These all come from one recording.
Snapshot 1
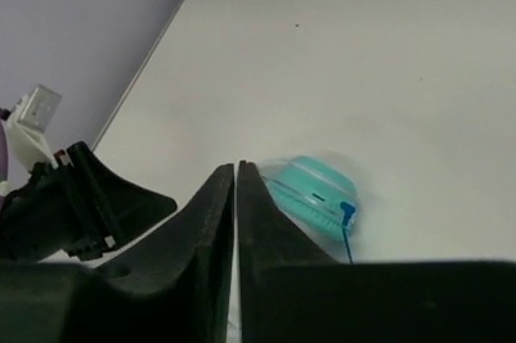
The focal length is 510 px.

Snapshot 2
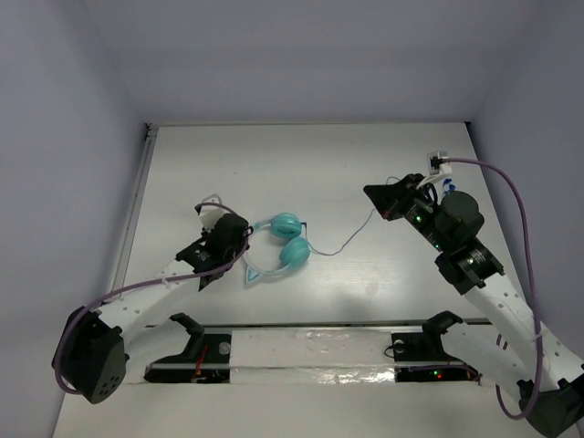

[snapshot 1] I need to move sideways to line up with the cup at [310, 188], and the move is 5.3 cm to the right.
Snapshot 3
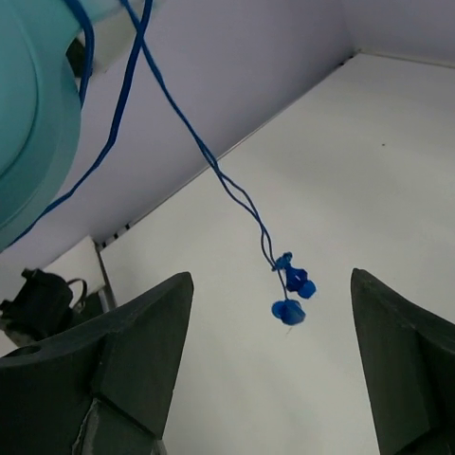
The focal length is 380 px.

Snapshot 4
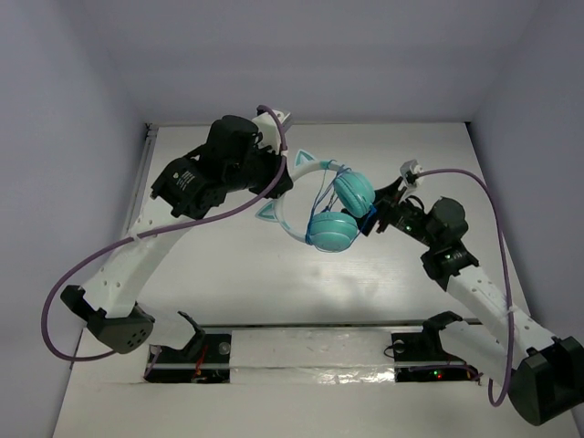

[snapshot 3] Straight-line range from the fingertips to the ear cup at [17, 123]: 16.8 cm.
